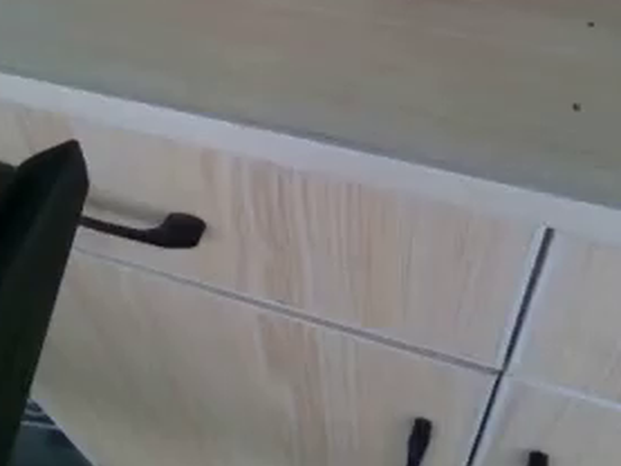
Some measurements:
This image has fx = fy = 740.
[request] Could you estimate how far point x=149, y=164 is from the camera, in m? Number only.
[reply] 0.351
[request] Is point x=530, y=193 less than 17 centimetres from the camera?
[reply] No.
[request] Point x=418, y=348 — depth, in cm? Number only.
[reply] 42.1
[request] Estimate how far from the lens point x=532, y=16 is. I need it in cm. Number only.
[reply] 34.0
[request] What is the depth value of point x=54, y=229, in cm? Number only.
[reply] 11.0
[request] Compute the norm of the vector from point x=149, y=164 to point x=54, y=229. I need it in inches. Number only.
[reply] 9.7
